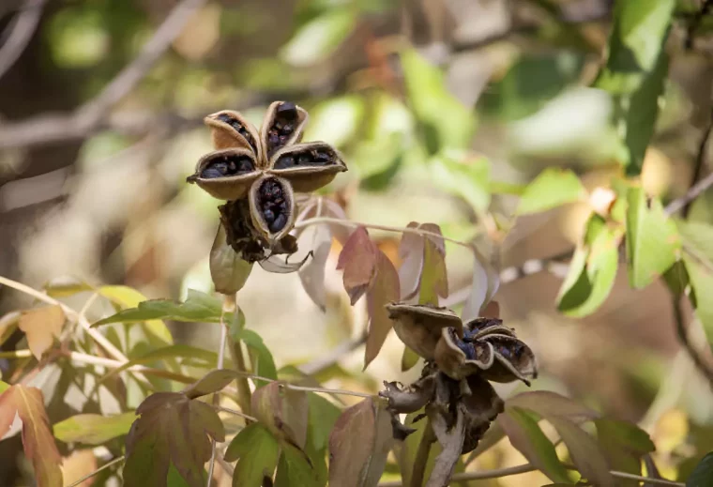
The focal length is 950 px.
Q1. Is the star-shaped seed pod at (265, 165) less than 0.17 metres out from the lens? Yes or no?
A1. No

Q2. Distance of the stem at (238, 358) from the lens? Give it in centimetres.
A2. Roughly 41.6 centimetres

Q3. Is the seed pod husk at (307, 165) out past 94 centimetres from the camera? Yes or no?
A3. No

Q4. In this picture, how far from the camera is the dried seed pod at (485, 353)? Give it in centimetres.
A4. Roughly 34.1 centimetres

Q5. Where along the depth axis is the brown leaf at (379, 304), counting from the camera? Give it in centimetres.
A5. Roughly 40.6 centimetres

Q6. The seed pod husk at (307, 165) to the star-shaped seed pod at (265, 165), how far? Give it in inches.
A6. Roughly 0.6 inches

